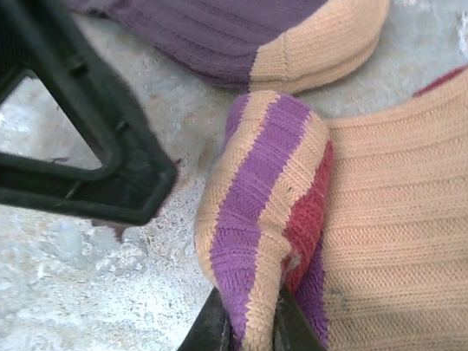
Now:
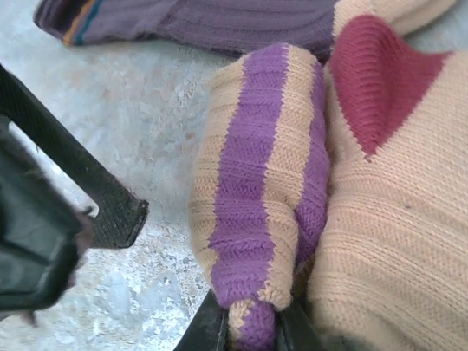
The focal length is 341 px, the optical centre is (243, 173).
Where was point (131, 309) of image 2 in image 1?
[83, 251]
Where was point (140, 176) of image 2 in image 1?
hidden
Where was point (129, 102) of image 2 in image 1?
hidden
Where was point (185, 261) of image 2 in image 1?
hidden
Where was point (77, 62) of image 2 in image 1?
hidden
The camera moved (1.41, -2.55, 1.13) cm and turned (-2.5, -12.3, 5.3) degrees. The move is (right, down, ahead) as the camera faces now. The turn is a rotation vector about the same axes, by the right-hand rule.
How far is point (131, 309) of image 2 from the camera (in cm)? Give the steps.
In image 1: (83, 251)
Lens distortion: small
With the camera's turn undone = (83, 251) rotated by (2.5, 12.3, -5.3) degrees = (173, 241)
Disparity in y = 241 - 309 = -68 px
Pixels from centre = 241 - 173 = 68 px
Depth = (focal length * move down - pixels from centre * move ahead) / disparity = (341 * (-2.55) - 68 * 1.13) / (-68) = (-869.55 - 76.84) / (-68) = -946.39 / (-68) = 13.9 cm
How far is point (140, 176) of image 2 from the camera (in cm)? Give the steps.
In image 1: hidden, so can't triangulate
Depth: about 16.8 cm
